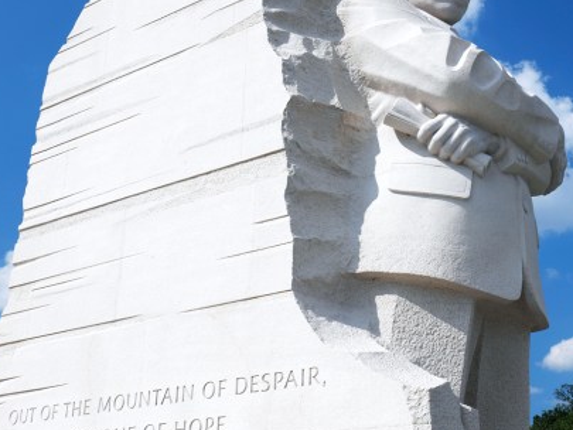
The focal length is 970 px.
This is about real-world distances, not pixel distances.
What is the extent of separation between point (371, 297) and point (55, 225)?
211 centimetres

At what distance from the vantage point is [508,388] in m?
4.95

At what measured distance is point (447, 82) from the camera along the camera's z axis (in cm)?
449

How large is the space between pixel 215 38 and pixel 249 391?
74.8 inches

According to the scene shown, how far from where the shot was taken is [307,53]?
4.71m

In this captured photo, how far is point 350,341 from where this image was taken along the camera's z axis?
406 cm

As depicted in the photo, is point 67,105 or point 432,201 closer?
point 432,201

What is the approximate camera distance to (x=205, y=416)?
427 centimetres

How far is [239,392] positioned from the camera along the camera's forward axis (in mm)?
4191

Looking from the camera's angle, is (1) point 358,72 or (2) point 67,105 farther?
(2) point 67,105

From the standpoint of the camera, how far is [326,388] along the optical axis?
3.91 meters

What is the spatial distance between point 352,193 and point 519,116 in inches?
36.7

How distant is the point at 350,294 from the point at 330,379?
1.80 feet

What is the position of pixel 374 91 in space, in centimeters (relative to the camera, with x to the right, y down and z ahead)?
(43, -60, 473)

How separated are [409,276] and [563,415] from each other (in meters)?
29.0

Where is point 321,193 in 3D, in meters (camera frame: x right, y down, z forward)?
(0.16, -0.10, 4.43)

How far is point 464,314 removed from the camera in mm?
4357

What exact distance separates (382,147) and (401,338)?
0.93 m

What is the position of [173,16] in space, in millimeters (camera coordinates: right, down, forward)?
(-633, -1111, 5400)

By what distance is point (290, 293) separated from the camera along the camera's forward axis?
13.5 ft
